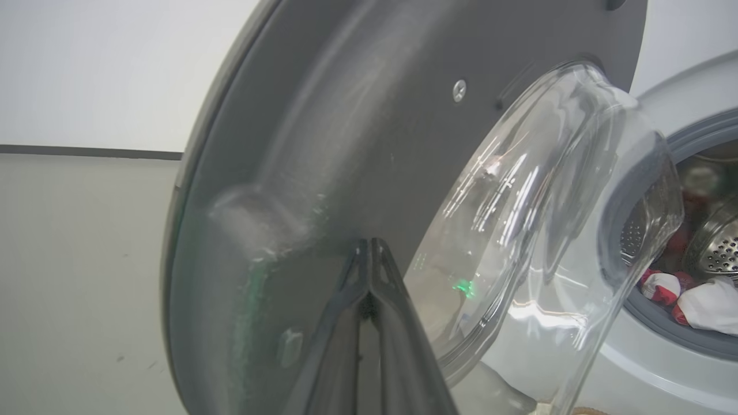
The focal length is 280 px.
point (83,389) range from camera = 46.2 cm
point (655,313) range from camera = 39.4 cm
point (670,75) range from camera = 28.4 cm
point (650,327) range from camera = 38.4 cm
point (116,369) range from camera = 48.3 cm
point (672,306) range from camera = 39.0 cm
